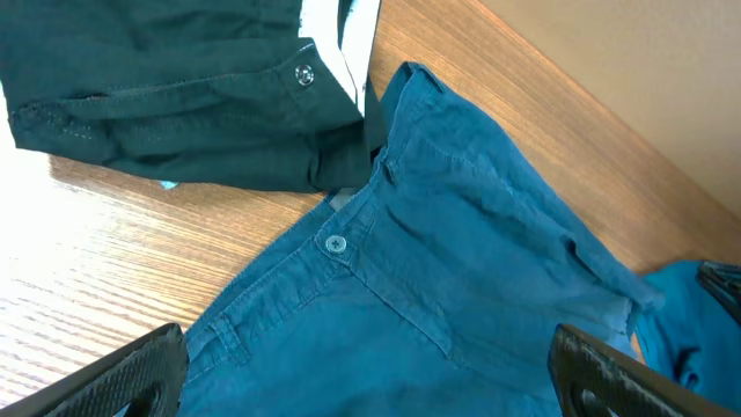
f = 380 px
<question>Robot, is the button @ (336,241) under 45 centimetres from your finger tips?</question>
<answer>Yep</answer>
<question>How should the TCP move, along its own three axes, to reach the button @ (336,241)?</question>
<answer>Left 3.1 centimetres, down 10.1 centimetres and forward 21.8 centimetres</answer>
